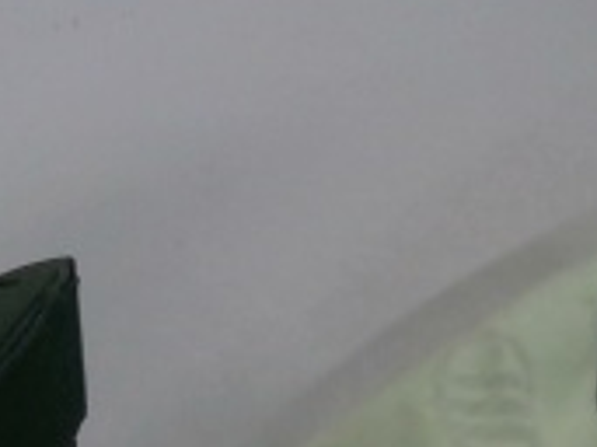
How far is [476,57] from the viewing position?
0.830 feet

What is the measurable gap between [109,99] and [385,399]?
115mm

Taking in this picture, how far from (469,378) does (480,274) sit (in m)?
0.03

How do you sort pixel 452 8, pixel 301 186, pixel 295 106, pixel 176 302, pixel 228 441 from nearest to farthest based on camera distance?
pixel 228 441 < pixel 176 302 < pixel 301 186 < pixel 295 106 < pixel 452 8

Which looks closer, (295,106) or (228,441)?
(228,441)

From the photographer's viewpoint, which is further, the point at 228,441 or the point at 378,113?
the point at 378,113

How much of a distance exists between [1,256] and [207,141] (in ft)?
0.21

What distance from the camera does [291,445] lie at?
0.507 feet

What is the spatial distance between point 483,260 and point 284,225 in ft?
0.17

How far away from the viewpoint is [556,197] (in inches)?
8.44

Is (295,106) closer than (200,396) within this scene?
No

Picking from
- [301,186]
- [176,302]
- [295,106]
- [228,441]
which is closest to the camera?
[228,441]

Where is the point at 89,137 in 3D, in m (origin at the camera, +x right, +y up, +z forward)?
(-0.057, 0.023, 0.204)

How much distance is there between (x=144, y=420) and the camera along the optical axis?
15.4cm

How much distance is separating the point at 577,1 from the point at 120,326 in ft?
0.69

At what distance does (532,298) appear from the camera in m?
0.19

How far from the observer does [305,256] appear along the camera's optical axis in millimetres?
188

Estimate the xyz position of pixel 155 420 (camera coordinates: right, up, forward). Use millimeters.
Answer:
(-30, -41, 154)

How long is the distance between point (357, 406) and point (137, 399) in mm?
47

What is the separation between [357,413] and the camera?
16.1cm

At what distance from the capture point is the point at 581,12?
0.28 m

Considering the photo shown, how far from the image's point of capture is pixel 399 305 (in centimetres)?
18.2

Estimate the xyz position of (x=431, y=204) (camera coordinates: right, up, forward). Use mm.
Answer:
(35, 5, 206)
